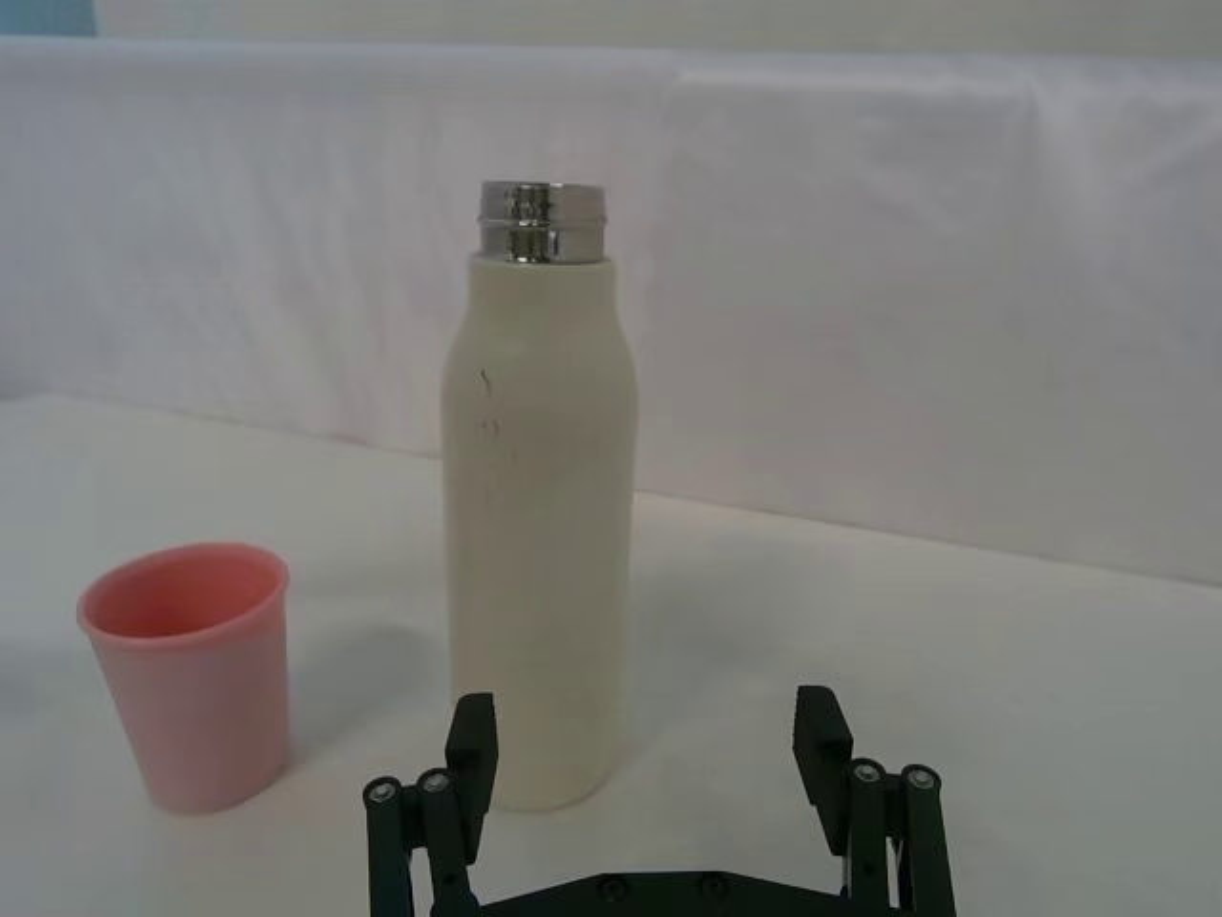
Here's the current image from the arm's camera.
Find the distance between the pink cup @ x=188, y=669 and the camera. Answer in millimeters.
Roughly 250 millimeters.
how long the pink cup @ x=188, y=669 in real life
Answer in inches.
Roughly 4.0 inches at its longest.
